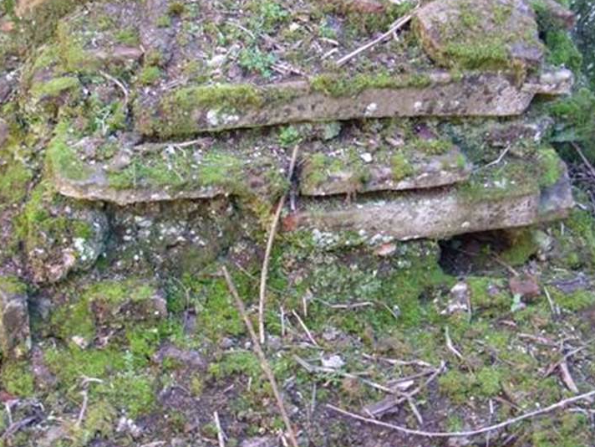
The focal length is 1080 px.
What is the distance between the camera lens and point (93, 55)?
3.50 metres

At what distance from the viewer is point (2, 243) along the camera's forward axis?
3374 mm

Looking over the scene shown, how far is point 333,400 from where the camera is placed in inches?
125

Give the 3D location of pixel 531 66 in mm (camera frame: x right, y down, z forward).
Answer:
(766, -514, 3536)

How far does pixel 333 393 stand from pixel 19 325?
0.97 metres

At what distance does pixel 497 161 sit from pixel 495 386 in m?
0.78

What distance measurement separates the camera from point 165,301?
3.33 m

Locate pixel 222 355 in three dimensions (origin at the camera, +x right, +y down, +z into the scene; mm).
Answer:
(-228, 401, 3278)

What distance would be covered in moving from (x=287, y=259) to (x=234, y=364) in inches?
16.4

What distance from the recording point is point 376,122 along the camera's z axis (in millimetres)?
3522

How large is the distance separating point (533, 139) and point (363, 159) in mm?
650

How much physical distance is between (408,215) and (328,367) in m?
0.57

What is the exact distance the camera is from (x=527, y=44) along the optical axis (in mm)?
3552

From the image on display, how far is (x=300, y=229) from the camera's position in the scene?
3400 mm

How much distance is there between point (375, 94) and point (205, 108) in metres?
0.55

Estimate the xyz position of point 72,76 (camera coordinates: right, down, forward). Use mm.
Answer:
(-728, -474, 3487)

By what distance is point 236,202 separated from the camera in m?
3.43

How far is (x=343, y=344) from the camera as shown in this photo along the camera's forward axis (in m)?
3.36
